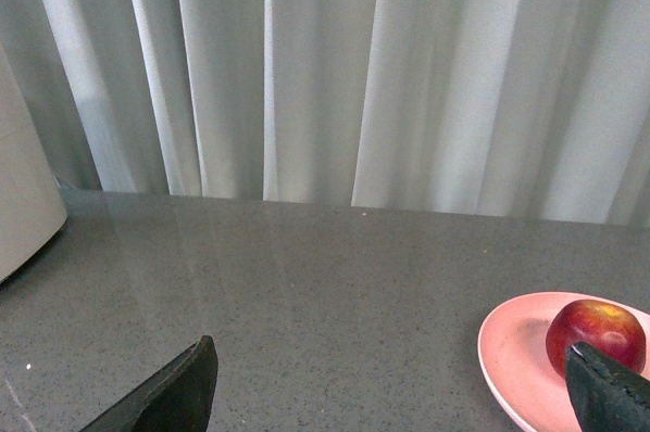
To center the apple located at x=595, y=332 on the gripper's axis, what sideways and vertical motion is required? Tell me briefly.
Move the gripper 20.7 cm right and 16.9 cm down.
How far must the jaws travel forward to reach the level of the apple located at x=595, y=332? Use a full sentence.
In the gripper's forward direction, the gap from the tips to the apple located at x=595, y=332 measures 21.6 cm.
